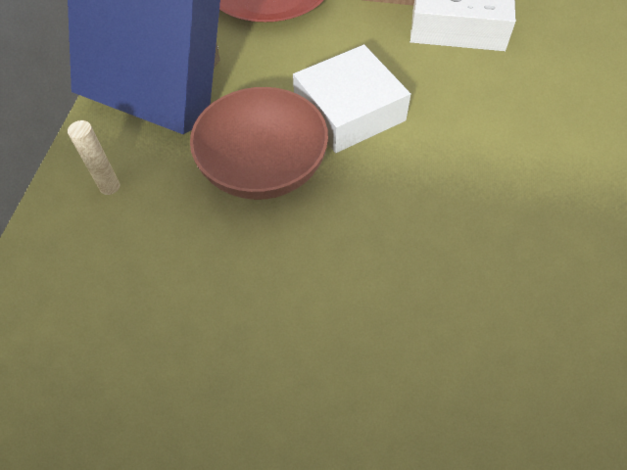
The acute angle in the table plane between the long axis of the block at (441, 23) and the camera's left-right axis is 9°.
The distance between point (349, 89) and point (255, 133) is 0.11 meters.
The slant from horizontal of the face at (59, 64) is 90°.
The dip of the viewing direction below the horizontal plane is 58°.
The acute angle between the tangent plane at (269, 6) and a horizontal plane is 0°.
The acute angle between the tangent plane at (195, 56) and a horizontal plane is 90°.
